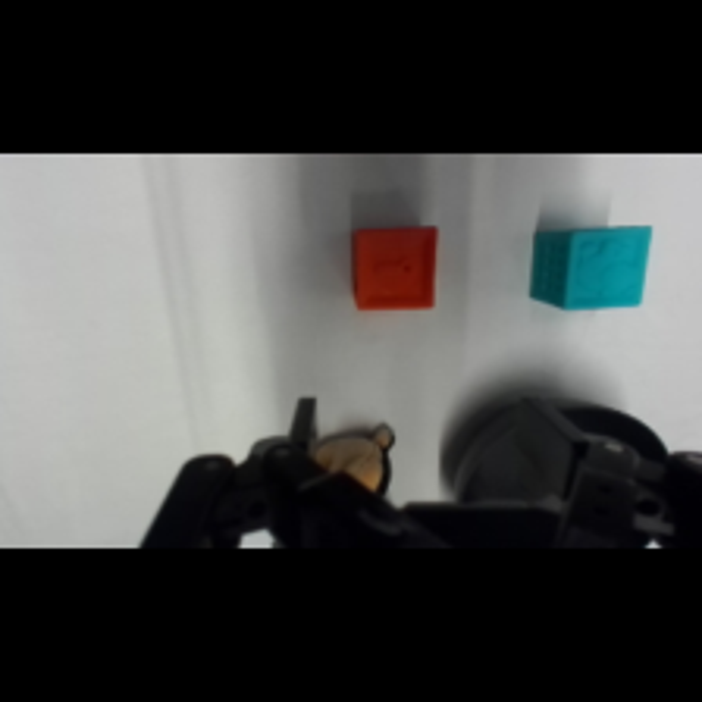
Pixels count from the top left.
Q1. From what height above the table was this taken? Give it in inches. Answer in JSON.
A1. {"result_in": 12.6}

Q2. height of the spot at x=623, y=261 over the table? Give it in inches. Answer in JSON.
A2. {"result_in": 2.0}

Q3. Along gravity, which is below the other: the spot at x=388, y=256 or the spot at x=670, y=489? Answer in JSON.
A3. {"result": "spot at x=388, y=256"}

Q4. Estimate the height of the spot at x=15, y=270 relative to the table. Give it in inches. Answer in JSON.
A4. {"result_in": 0.0}

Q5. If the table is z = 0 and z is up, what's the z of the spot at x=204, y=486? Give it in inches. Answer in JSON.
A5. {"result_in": 9.3}

